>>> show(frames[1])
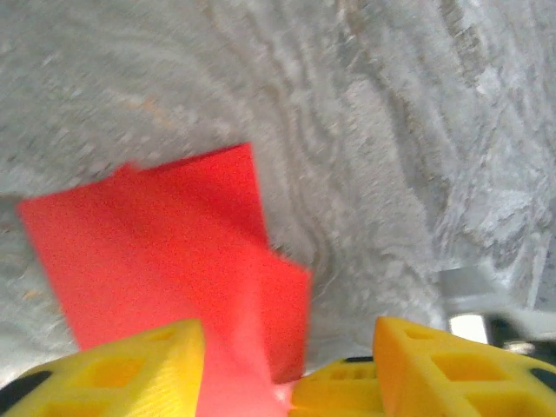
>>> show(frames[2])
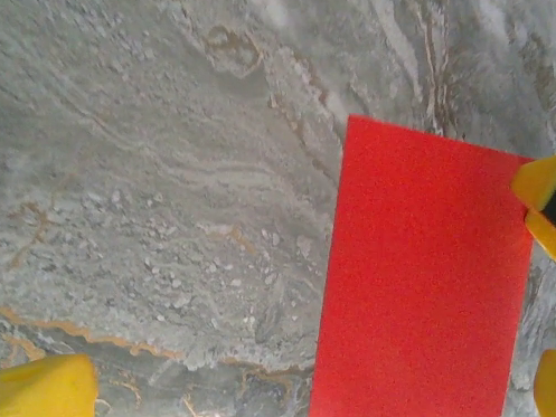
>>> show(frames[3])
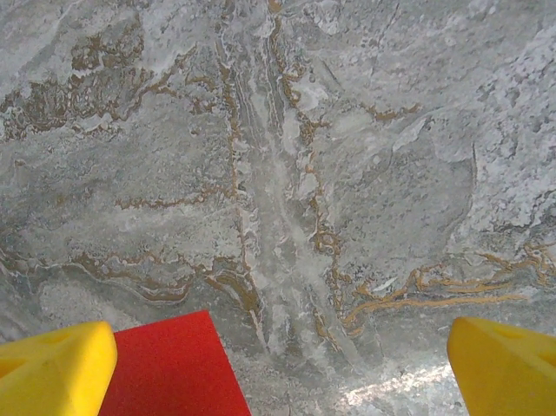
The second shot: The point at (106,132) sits 141 mm from the camera.
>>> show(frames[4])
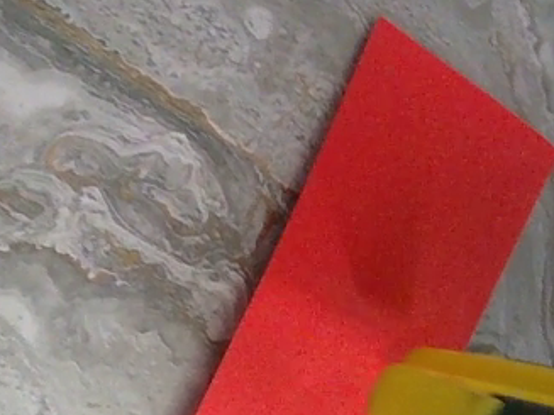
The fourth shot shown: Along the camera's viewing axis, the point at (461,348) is 272 mm out.
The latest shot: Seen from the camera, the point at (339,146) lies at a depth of 228 mm.
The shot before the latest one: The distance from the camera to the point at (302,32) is 127 mm.
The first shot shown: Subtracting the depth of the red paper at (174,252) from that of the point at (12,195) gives -39 mm.
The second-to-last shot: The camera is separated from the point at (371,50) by 119 mm.
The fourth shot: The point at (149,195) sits 197 mm from the camera.
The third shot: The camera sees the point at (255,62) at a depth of 137 mm.
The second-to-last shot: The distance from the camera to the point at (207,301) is 169 mm.
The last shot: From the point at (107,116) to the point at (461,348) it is 169 mm.
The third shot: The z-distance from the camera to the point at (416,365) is 135 mm.
